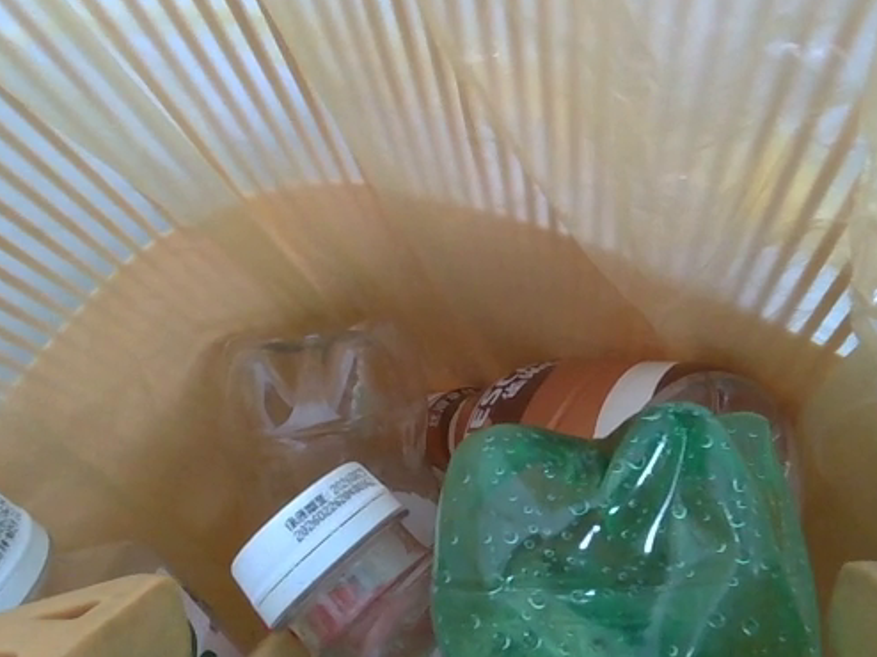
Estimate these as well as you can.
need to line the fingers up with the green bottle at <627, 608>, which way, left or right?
Right.
